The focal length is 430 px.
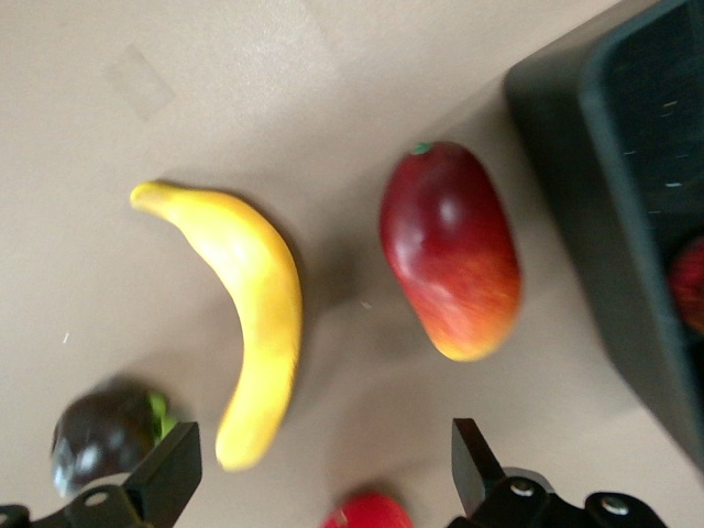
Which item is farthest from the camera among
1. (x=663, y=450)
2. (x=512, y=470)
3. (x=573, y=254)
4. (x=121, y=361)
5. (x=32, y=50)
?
(x=663, y=450)

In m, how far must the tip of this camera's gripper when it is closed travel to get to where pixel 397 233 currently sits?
0.093

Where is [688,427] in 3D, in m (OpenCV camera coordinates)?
(0.158, 0.075, 0.201)

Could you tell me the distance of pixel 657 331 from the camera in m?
0.177

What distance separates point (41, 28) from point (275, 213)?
0.139m

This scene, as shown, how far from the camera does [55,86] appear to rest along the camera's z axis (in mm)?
210

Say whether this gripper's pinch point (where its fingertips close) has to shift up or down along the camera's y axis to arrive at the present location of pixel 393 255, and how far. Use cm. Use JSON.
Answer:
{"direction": "up", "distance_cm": 6.9}

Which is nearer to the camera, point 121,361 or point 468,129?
point 468,129

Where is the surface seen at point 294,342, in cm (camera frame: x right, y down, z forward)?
(-3.4, 4.2, 24.0)

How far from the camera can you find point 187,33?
0.670ft

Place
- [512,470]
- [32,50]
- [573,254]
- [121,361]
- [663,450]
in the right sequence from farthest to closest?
[663,450], [512,470], [121,361], [573,254], [32,50]

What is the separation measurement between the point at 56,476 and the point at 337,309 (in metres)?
0.185

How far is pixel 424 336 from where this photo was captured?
277 millimetres

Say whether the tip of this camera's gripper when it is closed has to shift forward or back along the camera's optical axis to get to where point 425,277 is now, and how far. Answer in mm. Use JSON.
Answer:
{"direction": "forward", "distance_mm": 39}

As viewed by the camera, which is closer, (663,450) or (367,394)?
(367,394)

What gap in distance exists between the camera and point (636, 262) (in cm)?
16.1

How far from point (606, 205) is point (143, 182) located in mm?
223

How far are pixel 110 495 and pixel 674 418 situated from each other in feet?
0.819

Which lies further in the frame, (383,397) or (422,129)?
(383,397)

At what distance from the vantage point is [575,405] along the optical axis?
1.004 ft

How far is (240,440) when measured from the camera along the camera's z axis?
261 mm

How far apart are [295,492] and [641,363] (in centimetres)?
25.4

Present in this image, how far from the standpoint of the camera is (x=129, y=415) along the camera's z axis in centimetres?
25.4

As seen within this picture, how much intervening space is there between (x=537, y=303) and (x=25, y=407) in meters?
0.345

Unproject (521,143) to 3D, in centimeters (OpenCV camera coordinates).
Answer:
(9.1, -6.9, 23.3)

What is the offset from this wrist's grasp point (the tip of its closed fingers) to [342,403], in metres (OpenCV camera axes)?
(0.001, 0.031, 0.131)

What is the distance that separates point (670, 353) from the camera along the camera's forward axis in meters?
0.176
